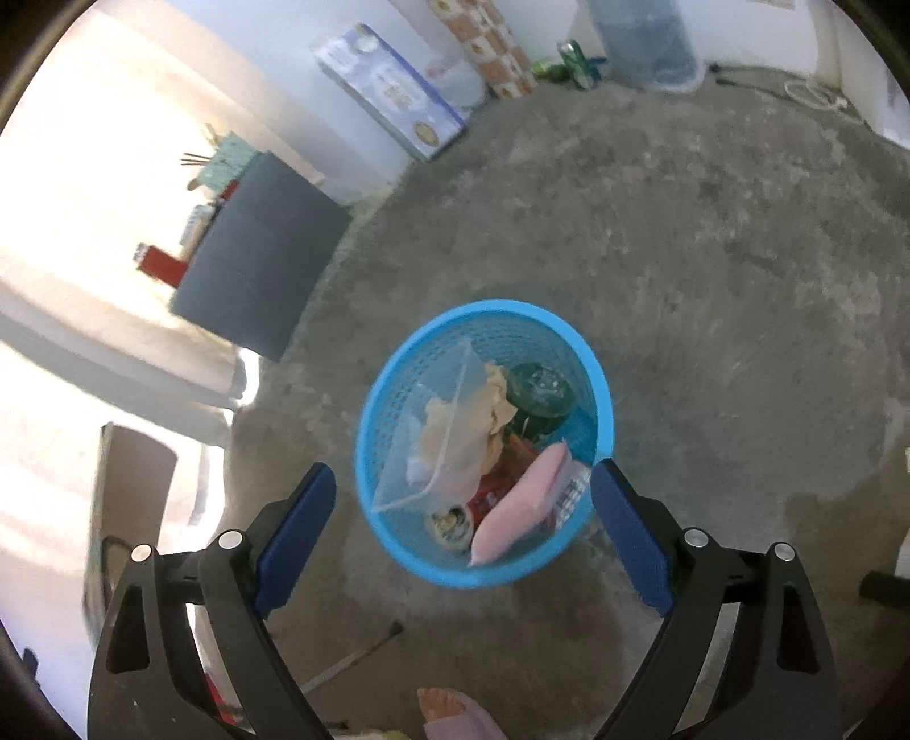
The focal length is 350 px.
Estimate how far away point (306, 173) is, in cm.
96.7
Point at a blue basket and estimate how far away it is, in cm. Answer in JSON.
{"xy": [510, 332], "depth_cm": 32.8}
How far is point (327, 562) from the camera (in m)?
0.587
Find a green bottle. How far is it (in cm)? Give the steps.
Pixel: (541, 397)
Opposite edges: (507, 386), (565, 419)
Span in the image = sqrt((565 - 507)^2 + (419 - 386)^2) = 67 px
Actual span ≈ 5.9 cm
Distance from the camera = focal length * actual span / span in the image = 350 * 5.9 / 67 = 30.8 cm
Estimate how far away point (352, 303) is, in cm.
83.8
